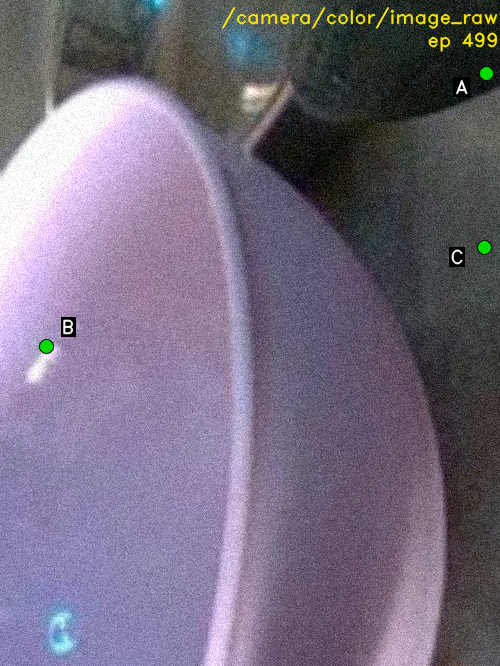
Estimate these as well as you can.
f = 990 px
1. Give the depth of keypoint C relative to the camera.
About 6.6 inches from the camera.
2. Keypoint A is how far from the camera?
Approximately 3.8 inches.
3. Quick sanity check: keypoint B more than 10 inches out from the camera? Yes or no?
no
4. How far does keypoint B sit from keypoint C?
~3.4 inches
